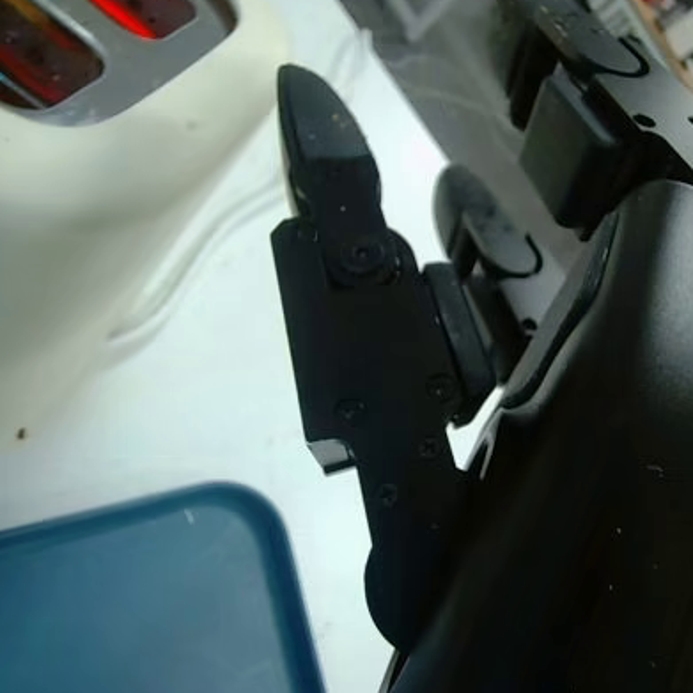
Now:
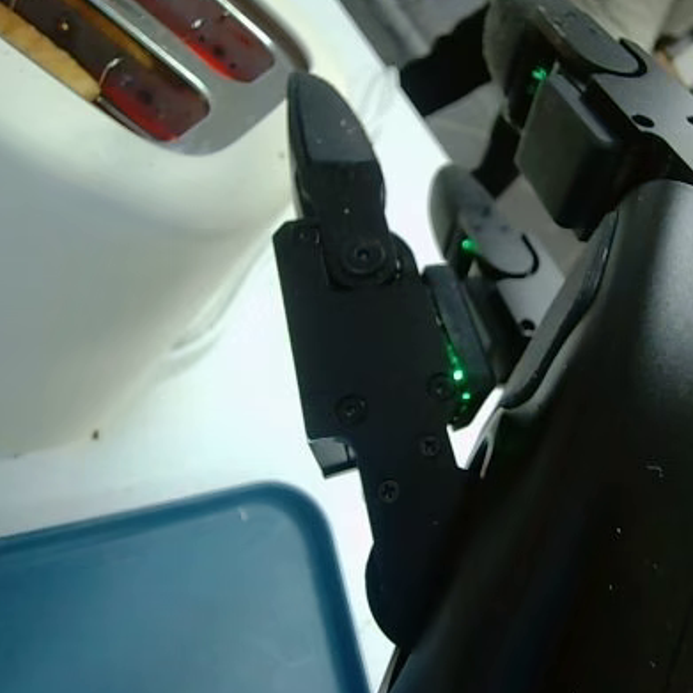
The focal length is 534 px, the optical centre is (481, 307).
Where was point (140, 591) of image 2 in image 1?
[72, 604]
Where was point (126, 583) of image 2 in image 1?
[56, 597]
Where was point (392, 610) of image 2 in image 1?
on the gripper
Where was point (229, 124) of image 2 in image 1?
[130, 87]
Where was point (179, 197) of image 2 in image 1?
[50, 180]
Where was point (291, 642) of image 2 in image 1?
[243, 651]
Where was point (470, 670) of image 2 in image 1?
on the gripper
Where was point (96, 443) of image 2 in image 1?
[22, 443]
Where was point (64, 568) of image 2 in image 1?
out of view
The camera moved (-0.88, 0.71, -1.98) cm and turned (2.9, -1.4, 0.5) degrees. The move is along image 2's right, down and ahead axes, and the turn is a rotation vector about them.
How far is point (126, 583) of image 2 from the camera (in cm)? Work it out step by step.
Match in image 1: (56, 597)
Lens distortion: too large to triangulate
Estimated depth ≈ 20.8 cm
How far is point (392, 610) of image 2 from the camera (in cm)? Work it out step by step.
Match in image 1: it moves with the camera, so can't triangulate
Estimated depth ≈ 6.3 cm
